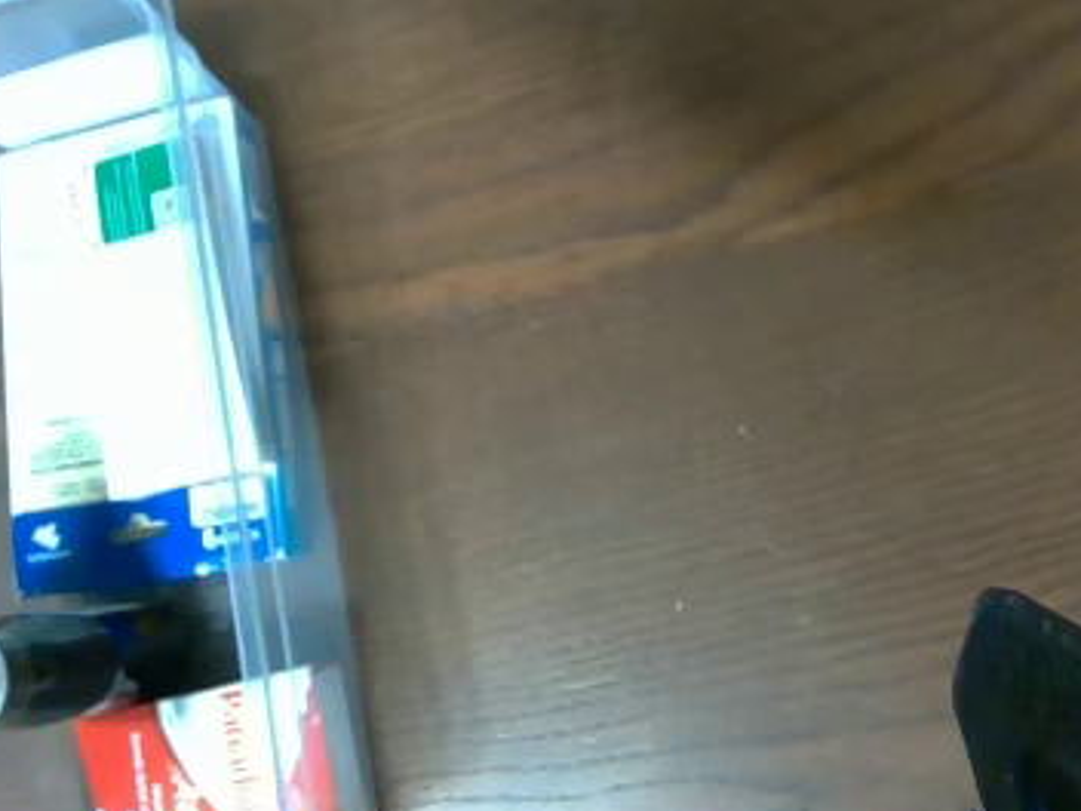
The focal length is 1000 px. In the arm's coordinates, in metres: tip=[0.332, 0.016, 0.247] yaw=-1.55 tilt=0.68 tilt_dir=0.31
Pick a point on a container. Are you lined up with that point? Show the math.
Container: at (75, 41)
Going straight down, the gripper lands at: (634, 562)
Offset right in the picture ≈ -0.177 m
Offset up in the picture ≈ 0.173 m
Picture right, in the arm's axes = (cos(yaw), sin(yaw)) = (cos(-1.55), sin(-1.55)) = (0.021, -1.000)
Picture up, in the arm's axes = (-sin(yaw), cos(yaw)) = (1.000, 0.021)
Move = offset right × picture right + offset up × picture up = -0.177 × (0.021, -1.000) + 0.173 × (1.000, 0.021) = (0.169, 0.181) m
New position = tip + move = (0.332, 0.016) + (0.169, 0.181) = (0.501, 0.197) m
Distance to move = √(0.169² + 0.181²) = 0.248 m
Lined up (within 0.02 m)? 0.248 ≥ 0.02, so no
